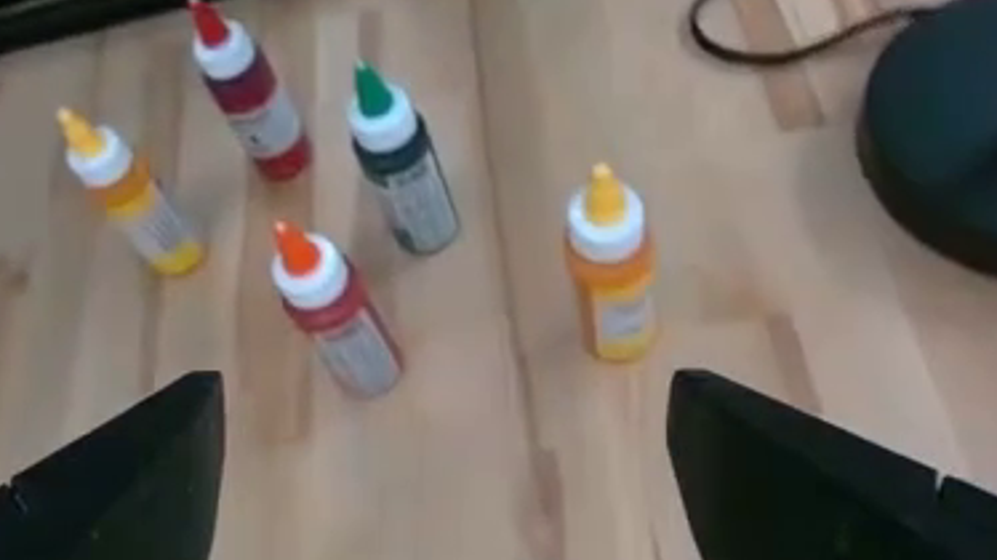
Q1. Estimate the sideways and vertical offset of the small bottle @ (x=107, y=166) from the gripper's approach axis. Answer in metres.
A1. The gripper should go 0.142 m to the left and 0.043 m down.

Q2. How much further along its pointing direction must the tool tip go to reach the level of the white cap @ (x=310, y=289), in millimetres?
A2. 219 mm forward.

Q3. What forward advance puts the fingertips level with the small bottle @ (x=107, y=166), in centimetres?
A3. About 30.4 cm, forward only.

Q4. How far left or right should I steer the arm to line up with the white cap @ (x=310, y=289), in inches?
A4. Looks like 1.6 in to the left.

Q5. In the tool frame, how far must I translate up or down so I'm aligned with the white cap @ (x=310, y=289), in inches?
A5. The TCP, moving up or down in the tool frame to center on the white cap @ (x=310, y=289), needs to go 2.8 in down.

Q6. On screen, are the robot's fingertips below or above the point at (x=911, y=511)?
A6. The robot's fingertips appear above the point at (x=911, y=511) in the 2D image.

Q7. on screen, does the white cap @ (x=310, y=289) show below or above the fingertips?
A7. The white cap @ (x=310, y=289) appears above the fingertips in the camera image.

